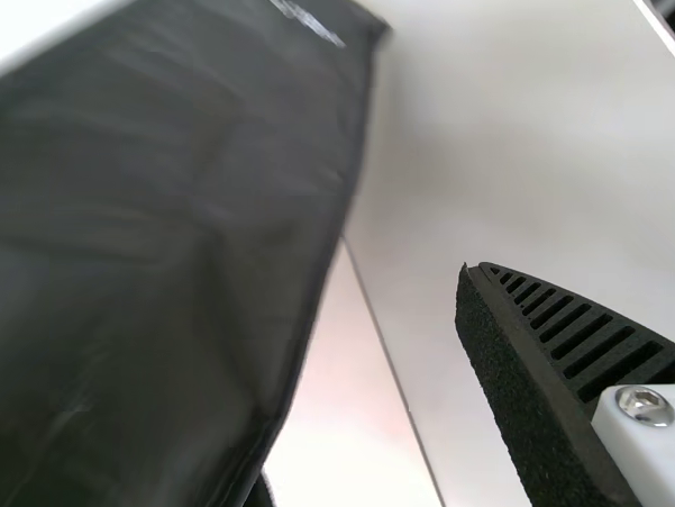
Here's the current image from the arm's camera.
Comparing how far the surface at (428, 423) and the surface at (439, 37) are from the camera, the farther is the surface at (428, 423).
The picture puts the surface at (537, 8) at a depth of 26.9 centimeters.
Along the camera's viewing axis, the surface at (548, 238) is 29.1 centimeters out.
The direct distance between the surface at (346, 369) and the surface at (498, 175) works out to 28.7 centimeters.
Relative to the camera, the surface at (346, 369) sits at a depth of 50.6 centimeters.
